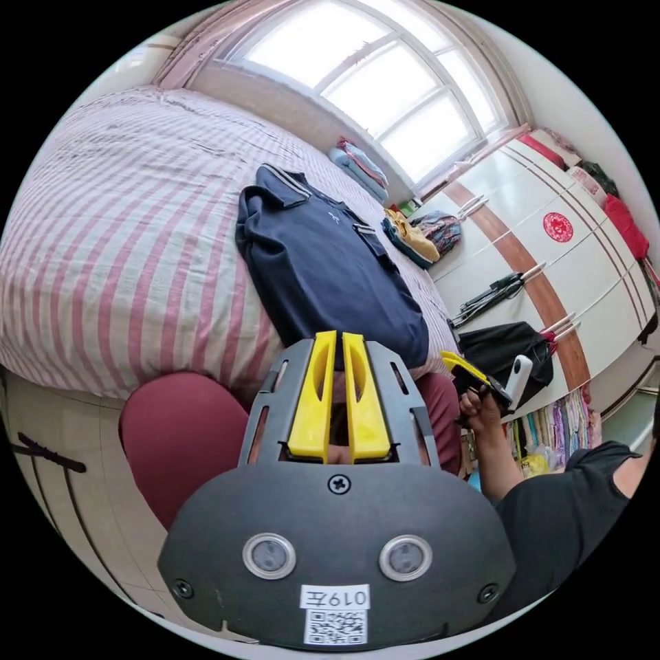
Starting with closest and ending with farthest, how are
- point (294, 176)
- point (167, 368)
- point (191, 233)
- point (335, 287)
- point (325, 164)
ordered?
point (167, 368), point (191, 233), point (335, 287), point (294, 176), point (325, 164)

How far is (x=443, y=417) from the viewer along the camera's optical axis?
672 millimetres

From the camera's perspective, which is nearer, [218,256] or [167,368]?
[167,368]

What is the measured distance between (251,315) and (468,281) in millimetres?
2832

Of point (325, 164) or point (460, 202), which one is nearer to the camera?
point (325, 164)

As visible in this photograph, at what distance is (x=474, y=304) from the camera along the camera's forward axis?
2076 mm

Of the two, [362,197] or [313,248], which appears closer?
[313,248]

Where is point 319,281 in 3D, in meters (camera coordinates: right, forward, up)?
(-0.032, 0.462, 0.130)

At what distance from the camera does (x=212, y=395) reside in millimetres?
230

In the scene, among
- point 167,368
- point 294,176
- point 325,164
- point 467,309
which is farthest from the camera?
point 467,309

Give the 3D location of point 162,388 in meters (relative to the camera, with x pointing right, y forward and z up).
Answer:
(-0.222, 0.188, -0.070)

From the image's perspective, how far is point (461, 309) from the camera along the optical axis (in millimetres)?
2228

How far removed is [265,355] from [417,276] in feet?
4.34

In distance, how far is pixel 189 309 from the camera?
245 millimetres

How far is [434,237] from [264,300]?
2852 millimetres

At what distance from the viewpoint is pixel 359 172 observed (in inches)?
75.73

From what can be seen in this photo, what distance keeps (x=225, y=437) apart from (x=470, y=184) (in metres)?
4.00

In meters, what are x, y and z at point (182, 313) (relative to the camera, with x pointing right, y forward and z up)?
(-0.223, 0.236, 0.032)

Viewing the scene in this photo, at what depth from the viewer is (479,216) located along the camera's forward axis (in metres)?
2.04

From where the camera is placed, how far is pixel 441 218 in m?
2.32

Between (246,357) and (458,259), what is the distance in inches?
118.93

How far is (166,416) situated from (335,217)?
90.0 centimetres

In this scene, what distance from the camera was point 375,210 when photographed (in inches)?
64.68
